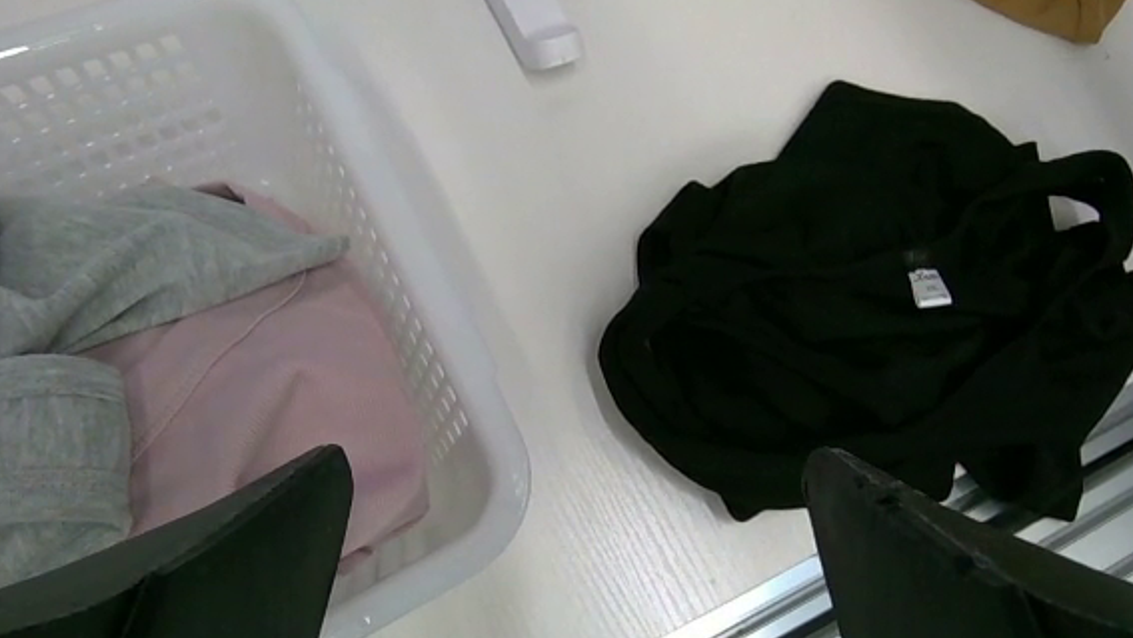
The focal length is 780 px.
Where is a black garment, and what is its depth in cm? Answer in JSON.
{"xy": [772, 341], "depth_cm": 37.1}
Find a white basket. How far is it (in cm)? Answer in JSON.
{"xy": [198, 81], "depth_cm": 33.7}
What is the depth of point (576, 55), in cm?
42.6
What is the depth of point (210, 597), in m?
0.094
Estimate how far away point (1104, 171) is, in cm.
42.3
